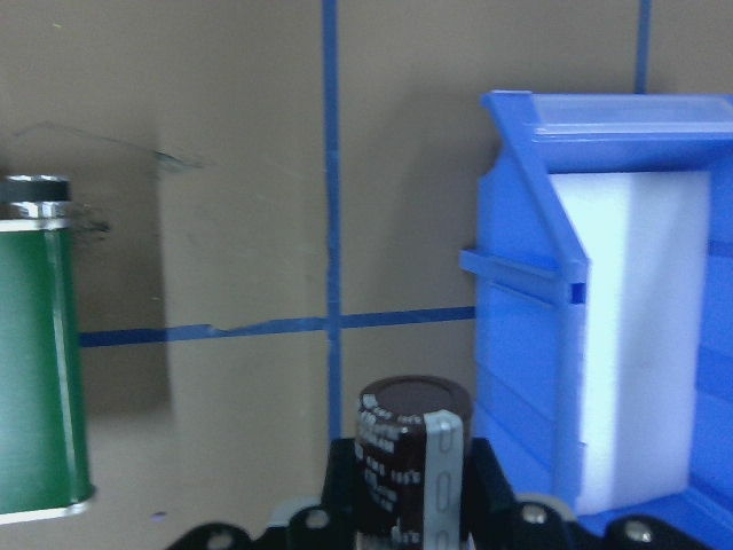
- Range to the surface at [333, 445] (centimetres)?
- 14.5 centimetres
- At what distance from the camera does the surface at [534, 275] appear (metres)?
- 0.307 metres
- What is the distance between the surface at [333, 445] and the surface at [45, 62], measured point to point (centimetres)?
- 29.4 centimetres
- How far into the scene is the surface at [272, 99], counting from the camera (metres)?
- 0.336 metres
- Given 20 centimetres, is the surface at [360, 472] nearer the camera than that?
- yes
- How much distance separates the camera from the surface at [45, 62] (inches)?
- 12.0 inches
